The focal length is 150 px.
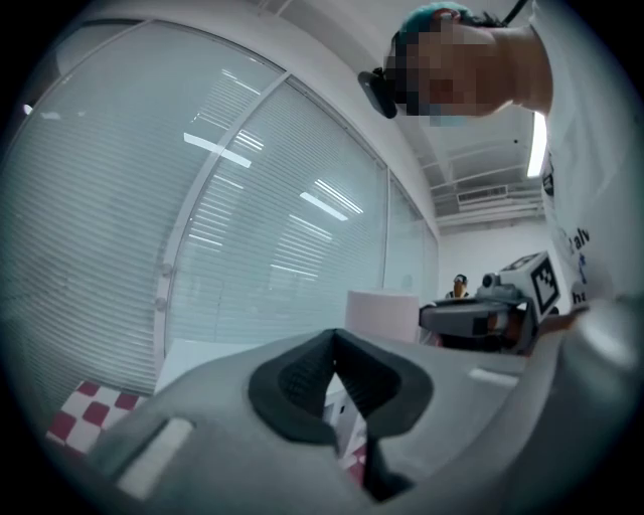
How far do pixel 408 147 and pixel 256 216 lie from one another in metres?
2.803

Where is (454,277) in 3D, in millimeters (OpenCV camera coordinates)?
(2612, 411, 2504)

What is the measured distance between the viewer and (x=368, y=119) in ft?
4.074

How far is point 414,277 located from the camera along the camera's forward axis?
161.6 cm

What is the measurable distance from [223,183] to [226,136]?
0.677 ft

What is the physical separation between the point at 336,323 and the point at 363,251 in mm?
475

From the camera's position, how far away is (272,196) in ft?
1.837

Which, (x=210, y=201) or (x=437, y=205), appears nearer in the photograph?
(x=210, y=201)

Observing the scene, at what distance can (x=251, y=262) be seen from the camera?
493 mm

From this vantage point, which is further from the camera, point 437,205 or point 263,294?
point 437,205

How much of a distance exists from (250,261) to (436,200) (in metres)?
3.895

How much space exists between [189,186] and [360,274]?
92.4cm

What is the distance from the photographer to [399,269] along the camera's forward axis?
1360 millimetres

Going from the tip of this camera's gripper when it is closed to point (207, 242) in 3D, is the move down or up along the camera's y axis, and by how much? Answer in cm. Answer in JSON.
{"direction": "up", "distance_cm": 9.6}

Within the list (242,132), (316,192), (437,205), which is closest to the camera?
(242,132)

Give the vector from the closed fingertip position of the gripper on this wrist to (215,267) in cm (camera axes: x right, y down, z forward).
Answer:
(-34.7, -2.1, 30.4)

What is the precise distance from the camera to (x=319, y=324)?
690 mm

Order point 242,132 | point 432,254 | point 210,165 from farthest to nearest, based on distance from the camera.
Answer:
1. point 432,254
2. point 242,132
3. point 210,165

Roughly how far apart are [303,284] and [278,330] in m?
0.215

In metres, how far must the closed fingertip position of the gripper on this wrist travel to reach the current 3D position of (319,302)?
0.610

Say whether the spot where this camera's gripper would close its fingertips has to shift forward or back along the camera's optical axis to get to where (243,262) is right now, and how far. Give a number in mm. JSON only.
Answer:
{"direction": "forward", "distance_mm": 364}

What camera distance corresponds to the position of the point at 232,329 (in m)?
0.429

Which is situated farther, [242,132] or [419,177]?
[419,177]

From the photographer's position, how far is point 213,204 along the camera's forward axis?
0.413 m

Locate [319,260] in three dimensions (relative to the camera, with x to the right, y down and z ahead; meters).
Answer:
(-0.025, 0.015, 0.712)

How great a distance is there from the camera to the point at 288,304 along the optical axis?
584mm

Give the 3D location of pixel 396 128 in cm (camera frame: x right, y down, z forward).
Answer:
(112.6, -201.2, 181.3)
